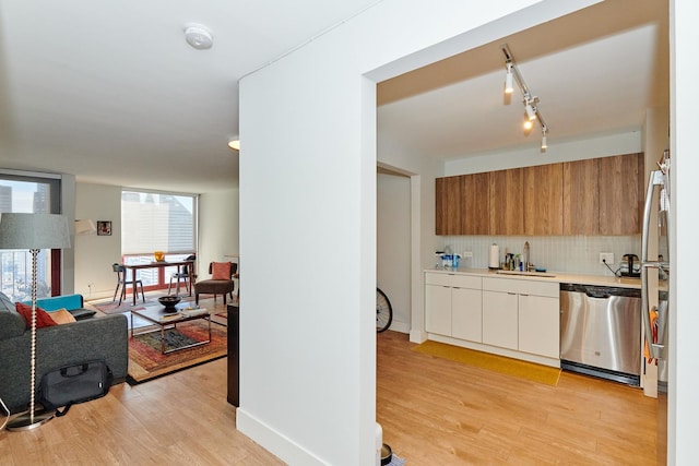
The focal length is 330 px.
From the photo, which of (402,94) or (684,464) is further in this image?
(402,94)

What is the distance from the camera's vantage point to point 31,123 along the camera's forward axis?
3.10 meters

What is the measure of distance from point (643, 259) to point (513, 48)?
1333 millimetres

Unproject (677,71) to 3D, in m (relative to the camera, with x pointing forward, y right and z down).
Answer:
(0.91, 0.92, -0.45)

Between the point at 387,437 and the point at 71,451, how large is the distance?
78.6 inches

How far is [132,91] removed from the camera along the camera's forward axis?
2.44 metres

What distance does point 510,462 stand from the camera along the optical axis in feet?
6.43

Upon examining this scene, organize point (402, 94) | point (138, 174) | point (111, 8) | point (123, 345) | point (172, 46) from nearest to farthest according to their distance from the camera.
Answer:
point (111, 8) → point (172, 46) → point (402, 94) → point (123, 345) → point (138, 174)

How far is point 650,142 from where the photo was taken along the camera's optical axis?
2713mm

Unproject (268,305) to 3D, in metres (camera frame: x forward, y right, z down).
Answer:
(2.09, -0.52, 0.46)

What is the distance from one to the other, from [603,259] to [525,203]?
984mm

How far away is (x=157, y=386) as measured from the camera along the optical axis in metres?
2.91

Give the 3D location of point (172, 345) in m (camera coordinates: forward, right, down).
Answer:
(3.94, -2.15, 1.36)

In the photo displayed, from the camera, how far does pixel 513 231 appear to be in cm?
388

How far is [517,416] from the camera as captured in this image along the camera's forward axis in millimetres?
2459

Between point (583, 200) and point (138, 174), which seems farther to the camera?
point (138, 174)

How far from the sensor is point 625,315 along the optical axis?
2.99m

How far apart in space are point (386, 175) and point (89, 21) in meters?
3.64

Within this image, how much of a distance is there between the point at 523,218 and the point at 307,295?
3047mm

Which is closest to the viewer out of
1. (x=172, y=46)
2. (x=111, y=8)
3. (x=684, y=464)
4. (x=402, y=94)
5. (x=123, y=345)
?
(x=684, y=464)

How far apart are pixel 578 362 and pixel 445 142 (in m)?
2.67

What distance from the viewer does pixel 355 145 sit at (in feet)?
5.34
